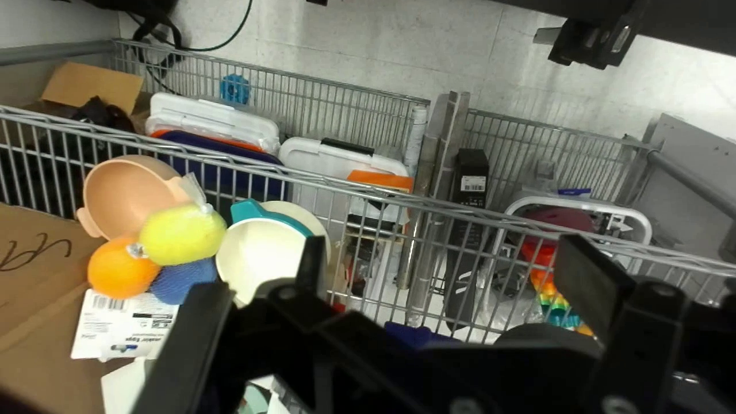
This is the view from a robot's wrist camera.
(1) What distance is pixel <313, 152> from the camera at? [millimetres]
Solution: The z-distance from the camera to pixel <313, 152> is 911mm.
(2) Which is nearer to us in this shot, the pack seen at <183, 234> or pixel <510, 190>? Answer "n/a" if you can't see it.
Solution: Depth-wise, of the pack seen at <183, 234> and pixel <510, 190>, the nearer is the pack seen at <183, 234>.
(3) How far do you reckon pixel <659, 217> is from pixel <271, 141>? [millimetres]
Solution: Pixel <659, 217> and pixel <271, 141> sit about 869mm from each other.
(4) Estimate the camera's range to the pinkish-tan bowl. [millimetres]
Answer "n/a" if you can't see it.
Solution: From the lens, the pinkish-tan bowl is about 512mm away.
